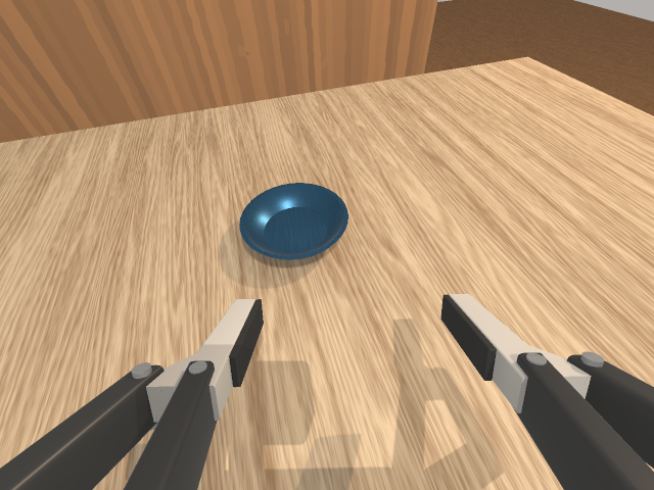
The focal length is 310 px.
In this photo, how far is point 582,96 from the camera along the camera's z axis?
352 millimetres

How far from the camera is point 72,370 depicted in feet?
0.547

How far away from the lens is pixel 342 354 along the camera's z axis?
16.7 cm

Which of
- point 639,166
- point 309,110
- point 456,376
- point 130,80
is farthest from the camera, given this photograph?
point 130,80

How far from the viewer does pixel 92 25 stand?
488 millimetres

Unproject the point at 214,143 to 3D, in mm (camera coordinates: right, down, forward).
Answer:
(-116, -104, 314)

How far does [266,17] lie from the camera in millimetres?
545

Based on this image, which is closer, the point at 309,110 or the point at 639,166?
the point at 639,166

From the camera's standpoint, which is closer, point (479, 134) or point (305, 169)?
point (305, 169)

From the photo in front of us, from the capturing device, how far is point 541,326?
0.173m

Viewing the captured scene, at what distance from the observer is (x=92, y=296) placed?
0.648ft

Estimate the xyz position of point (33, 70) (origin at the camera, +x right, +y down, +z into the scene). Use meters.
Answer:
(-0.487, -0.289, 0.508)

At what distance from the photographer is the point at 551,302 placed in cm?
18.3

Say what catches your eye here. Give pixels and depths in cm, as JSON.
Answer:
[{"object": "bowl", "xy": [293, 221], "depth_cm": 23.0}]

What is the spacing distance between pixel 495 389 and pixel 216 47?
656 mm

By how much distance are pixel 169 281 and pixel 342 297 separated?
11.6 centimetres

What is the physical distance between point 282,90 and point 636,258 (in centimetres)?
62.8

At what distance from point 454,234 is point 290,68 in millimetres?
552
